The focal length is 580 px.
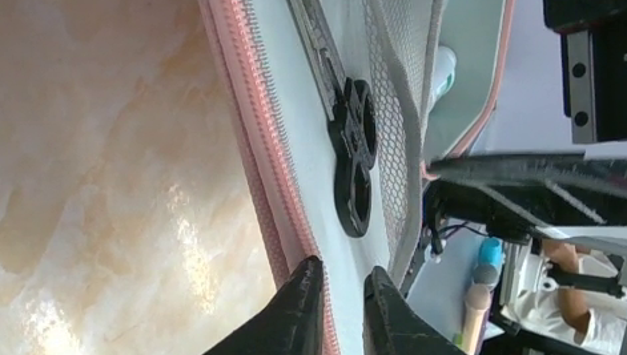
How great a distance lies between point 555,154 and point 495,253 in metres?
1.02

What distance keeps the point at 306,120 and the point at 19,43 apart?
107 mm

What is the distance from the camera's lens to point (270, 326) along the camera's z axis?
0.10 m

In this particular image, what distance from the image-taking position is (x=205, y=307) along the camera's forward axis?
13.14 inches

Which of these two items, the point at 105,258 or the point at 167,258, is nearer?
the point at 105,258

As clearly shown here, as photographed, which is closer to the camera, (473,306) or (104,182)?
(104,182)

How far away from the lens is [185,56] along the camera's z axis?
0.28 meters

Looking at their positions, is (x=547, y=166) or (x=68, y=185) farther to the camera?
(x=68, y=185)

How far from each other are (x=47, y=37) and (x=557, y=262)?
170.6 centimetres

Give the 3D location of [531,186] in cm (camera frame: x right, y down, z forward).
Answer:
(7.9, 0.3, 20.4)

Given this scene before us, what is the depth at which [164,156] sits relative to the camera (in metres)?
0.28

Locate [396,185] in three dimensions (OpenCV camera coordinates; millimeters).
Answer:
(37, 4, 259)

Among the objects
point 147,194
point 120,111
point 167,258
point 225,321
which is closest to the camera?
point 120,111

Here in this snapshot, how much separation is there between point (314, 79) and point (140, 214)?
0.426 ft

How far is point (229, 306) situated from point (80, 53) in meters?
0.19

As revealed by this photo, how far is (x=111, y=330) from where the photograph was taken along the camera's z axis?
26.7 cm

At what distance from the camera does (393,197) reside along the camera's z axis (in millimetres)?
256

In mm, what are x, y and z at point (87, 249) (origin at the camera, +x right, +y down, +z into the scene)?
(-95, 30, 245)

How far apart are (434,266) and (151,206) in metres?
0.62

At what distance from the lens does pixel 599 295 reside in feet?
5.42

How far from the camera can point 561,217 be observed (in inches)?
8.63

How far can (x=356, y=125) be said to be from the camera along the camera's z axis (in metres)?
0.21

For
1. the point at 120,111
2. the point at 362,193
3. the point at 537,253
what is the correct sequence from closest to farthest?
the point at 362,193, the point at 120,111, the point at 537,253
